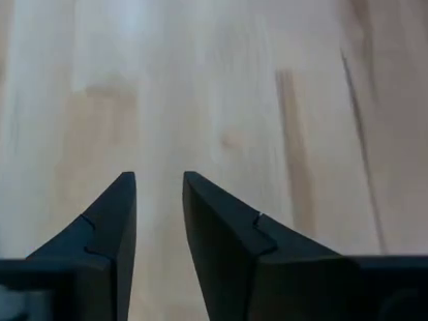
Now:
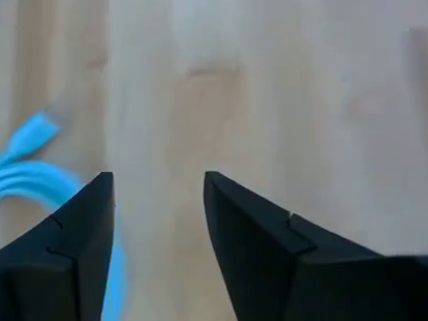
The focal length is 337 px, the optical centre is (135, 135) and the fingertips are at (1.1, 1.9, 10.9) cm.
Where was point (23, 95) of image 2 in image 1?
out of view
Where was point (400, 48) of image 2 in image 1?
[271, 84]
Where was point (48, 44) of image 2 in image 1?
out of view
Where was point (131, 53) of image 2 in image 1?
[29, 66]
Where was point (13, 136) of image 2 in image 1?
out of view
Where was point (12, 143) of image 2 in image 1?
out of view
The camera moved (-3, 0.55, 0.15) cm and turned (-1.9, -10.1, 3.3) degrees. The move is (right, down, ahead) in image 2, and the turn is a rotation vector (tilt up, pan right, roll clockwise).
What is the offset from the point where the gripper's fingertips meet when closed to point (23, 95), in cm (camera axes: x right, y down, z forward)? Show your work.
Same point in image 1: out of view, so can't triangulate
Depth ≈ 24.2 cm
Right of the camera = (x - centre x) · depth / focal length = (23 - 135) · 24.2 / 337 = -8.0 cm
Down from the camera = (y - centre y) · depth / focal length = (95 - 135) · 24.2 / 337 = -2.9 cm
From the fingertips = (right, down, depth) - fingertips = (-8.0, -2.9, 24.2) - (1.1, 1.9, 10.9) = (-9.1, -4.8, 13.3) cm
Between the fingers? no
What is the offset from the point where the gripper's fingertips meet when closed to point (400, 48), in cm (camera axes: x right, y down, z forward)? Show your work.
Same point in image 1: (271, 84)
Lens distortion: small
With the camera's turn undone = (271, 84) rotated by (1.9, 10.1, -3.3) degrees = (343, 57)
Shift in x = 343 - 400 = -57 px
Pixels from centre = 343 - 135 = 208 px
Depth = (focal length · move right - pixels from centre · move ahead) / shift = (337 · (-3) - 208 · 0.15) / (-57) = (-1011 - 31.2) / (-57) = -1042.2 / (-57) = 18.3 cm
Right of the camera ≈ 14.6 cm
Down from the camera ≈ -4.8 cm
From the fingertips = (right, down, depth) - fingertips = (14.6, -4.8, 18.3) - (1.1, 1.9, 10.9) = (13.5, -6.7, 7.4) cm
Between the fingers? no
